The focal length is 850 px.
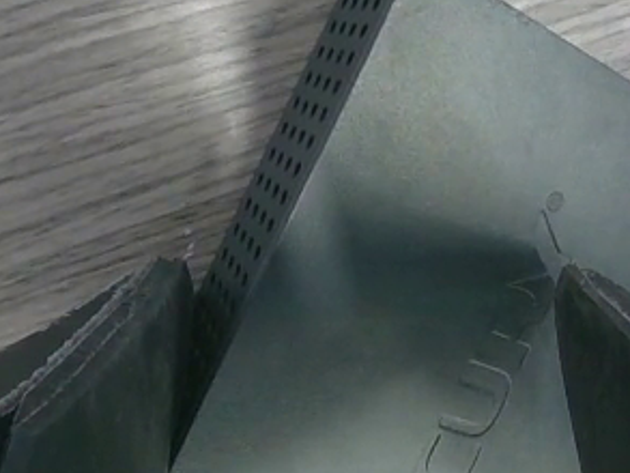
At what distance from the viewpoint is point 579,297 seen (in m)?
0.132

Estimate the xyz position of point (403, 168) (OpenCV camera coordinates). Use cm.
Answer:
(1.5, -1.1, 13.9)

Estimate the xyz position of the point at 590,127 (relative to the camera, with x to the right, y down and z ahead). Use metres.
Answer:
(0.049, -0.019, 0.146)

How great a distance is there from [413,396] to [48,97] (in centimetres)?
8.0

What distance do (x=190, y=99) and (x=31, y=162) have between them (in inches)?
1.11

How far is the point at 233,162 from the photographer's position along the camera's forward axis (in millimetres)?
155

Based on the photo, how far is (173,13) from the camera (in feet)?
0.475

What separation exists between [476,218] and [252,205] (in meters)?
0.039

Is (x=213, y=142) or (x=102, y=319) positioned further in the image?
(x=213, y=142)

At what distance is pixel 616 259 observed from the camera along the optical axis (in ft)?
0.509

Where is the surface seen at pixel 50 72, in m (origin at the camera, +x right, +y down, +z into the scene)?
(-0.043, -0.027, 0.142)

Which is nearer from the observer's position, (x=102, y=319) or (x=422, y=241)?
(x=102, y=319)

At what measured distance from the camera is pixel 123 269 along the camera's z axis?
154 millimetres

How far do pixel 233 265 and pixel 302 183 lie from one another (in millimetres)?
22

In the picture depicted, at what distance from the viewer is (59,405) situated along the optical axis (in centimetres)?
9.3

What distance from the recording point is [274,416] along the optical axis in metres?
0.144

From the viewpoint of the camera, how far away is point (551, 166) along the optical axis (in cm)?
14.6

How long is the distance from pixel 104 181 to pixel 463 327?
67mm

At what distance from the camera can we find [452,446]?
0.508 ft
